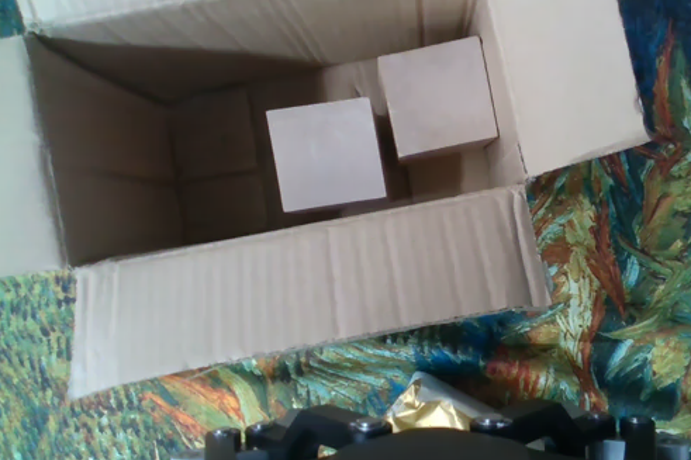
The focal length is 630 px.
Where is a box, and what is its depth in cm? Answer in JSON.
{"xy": [432, 76], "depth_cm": 35.9}
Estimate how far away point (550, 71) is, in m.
0.27
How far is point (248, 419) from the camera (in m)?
0.42
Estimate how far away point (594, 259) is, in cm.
42.3
